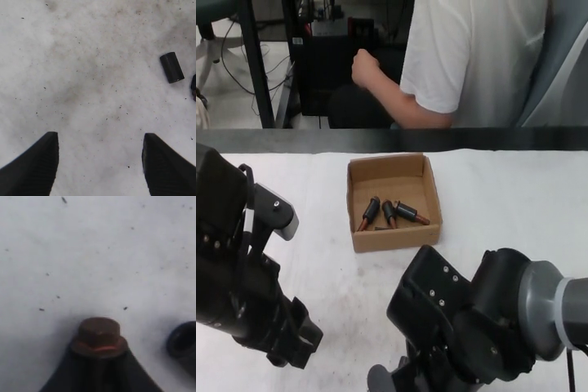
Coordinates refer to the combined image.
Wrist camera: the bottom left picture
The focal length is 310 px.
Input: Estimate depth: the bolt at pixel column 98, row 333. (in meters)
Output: 0.10 m
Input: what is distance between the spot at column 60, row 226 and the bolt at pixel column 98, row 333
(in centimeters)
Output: 4 cm
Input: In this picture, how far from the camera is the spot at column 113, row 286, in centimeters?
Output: 11 cm
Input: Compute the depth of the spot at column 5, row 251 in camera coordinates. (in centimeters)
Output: 10 cm
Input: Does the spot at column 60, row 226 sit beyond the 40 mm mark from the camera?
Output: yep
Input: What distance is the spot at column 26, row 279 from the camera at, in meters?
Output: 0.10 m
